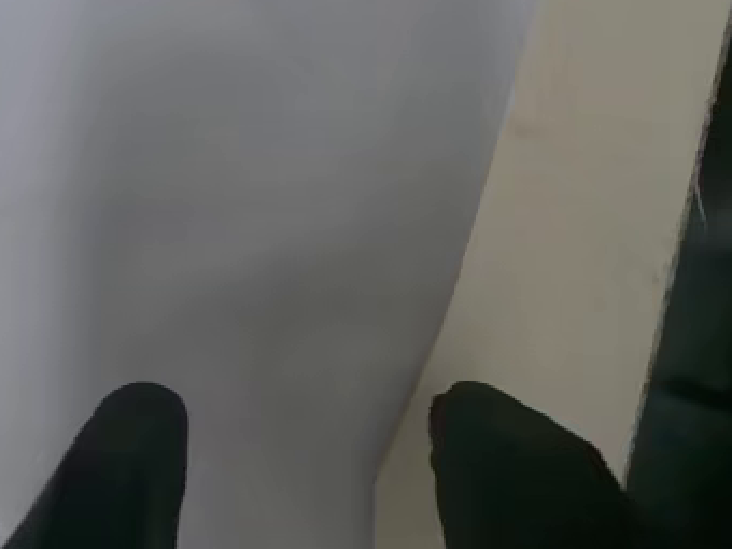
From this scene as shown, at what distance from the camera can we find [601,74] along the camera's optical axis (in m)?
0.118

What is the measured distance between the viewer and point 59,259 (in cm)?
10.6

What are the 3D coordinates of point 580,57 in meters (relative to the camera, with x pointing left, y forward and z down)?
(-0.027, 0.117, -0.028)

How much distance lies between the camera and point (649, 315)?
121 mm

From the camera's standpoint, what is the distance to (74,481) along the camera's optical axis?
0.069 meters

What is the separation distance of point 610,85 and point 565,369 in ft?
0.124

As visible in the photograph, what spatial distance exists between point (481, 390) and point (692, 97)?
0.053 metres

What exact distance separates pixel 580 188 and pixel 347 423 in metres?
0.044

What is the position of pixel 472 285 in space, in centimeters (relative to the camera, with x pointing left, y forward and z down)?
(-1.4, 11.5, 0.2)

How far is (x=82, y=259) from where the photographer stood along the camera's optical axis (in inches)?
4.23

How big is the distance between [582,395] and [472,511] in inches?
1.61

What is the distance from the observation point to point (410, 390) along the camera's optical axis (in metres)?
0.116

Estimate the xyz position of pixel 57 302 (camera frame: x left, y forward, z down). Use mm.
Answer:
(40, 107, 4)

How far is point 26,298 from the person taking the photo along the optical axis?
0.105 metres

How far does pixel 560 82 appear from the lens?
0.117m

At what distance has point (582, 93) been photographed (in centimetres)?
11.8
